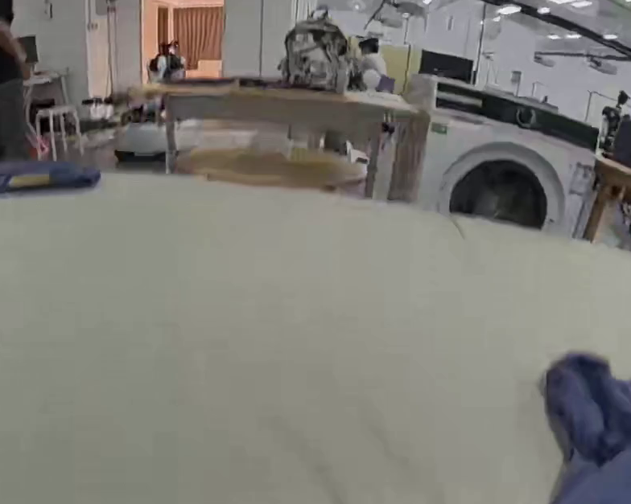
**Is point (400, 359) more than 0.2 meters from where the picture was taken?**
Yes.

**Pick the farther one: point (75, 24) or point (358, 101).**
point (75, 24)

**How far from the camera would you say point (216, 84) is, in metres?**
1.56

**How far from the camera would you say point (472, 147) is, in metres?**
1.43

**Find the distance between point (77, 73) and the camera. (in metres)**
5.13

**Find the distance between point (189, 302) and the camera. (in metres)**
0.48

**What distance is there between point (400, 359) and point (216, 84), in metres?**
1.38

